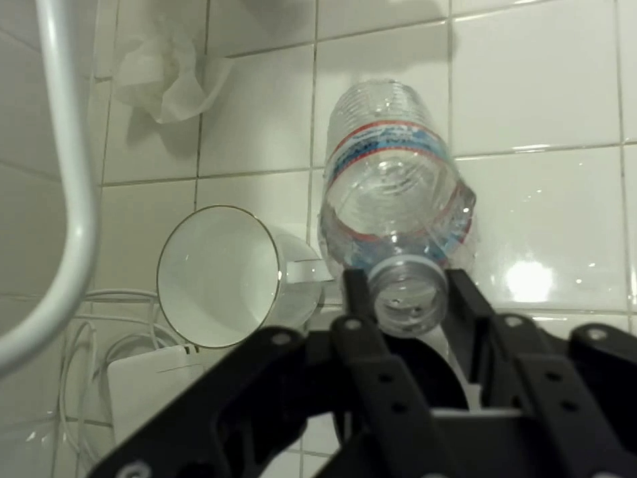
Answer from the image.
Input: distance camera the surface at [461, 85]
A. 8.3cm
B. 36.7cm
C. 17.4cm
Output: B
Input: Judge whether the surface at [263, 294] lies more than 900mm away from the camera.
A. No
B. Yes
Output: A
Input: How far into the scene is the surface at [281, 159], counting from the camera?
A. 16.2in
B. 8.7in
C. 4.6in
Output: A
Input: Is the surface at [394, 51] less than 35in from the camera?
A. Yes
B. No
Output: A
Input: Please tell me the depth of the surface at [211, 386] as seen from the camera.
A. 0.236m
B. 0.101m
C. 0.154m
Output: B
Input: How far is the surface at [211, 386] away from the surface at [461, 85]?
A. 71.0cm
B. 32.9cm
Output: B
